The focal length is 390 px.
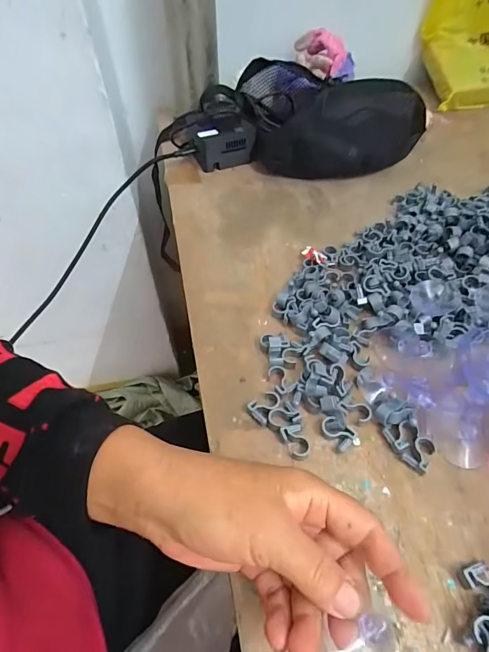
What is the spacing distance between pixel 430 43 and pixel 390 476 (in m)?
0.720

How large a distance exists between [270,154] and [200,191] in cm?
10.4

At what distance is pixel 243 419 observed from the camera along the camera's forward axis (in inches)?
12.04

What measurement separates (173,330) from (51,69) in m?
0.642

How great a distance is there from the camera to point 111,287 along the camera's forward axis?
76.9 cm

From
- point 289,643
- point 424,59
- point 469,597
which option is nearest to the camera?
point 289,643

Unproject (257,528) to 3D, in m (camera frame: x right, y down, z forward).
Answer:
(0.006, 0.094, 0.183)

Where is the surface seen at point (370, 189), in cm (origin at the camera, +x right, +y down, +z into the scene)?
(16.2, -17.6, 51.0)

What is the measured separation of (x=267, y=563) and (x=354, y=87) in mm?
557

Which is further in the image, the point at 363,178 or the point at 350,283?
the point at 363,178

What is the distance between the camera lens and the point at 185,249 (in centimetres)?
42.7

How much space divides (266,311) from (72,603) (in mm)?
273

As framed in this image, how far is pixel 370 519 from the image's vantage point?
0.203 m

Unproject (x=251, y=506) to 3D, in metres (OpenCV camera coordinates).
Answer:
(0.003, 0.086, 0.188)

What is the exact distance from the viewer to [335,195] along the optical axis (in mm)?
507

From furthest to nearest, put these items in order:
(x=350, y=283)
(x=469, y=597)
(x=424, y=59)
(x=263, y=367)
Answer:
1. (x=424, y=59)
2. (x=350, y=283)
3. (x=263, y=367)
4. (x=469, y=597)

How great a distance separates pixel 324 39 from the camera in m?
0.582

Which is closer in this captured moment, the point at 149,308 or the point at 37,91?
the point at 37,91

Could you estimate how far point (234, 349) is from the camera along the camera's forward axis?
1.124ft

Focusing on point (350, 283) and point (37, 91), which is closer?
point (350, 283)

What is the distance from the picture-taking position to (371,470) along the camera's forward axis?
11.14 inches

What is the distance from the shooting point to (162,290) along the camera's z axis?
90.2 centimetres

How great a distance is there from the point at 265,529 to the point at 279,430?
11.0cm
